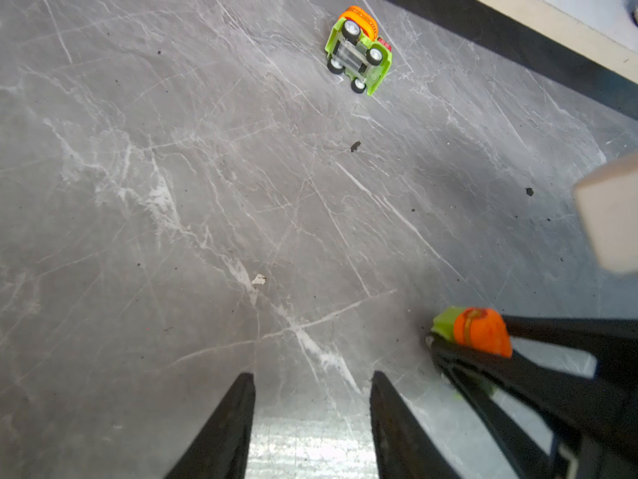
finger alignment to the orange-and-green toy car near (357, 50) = right by 34 mm, up by 111 mm
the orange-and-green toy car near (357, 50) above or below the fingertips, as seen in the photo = above
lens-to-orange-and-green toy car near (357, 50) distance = 186 mm
